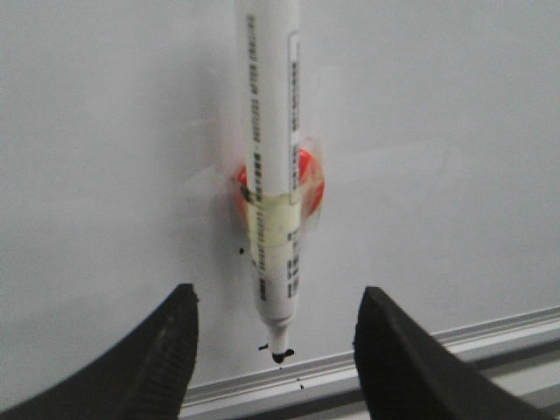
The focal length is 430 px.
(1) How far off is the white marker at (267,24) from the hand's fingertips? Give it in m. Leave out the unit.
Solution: 0.074
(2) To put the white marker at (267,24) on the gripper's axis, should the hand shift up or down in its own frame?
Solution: up
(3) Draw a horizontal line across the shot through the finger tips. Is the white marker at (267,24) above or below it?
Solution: above
